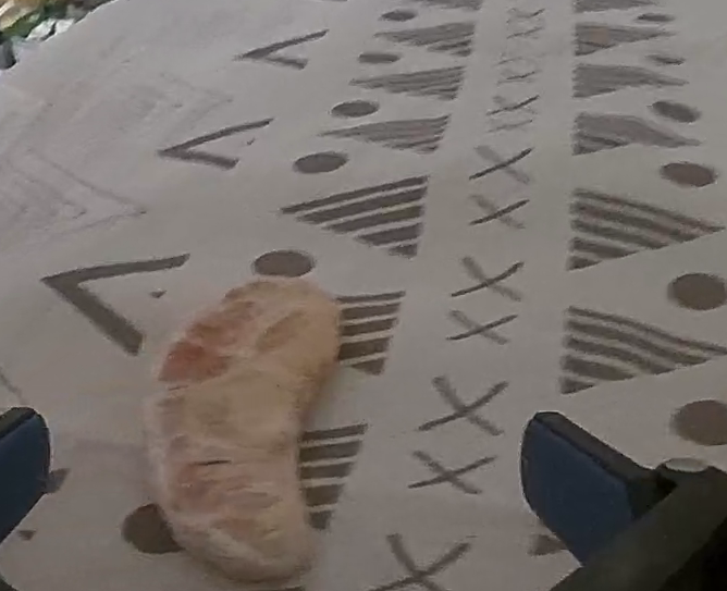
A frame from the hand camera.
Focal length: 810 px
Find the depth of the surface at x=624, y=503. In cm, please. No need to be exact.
10 centimetres
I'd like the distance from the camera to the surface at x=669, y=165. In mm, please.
262 millimetres
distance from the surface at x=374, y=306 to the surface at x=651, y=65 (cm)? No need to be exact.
18 centimetres
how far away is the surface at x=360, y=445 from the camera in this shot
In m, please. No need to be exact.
0.20 metres
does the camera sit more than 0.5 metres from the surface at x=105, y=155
nope
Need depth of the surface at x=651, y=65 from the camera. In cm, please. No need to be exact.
32 centimetres
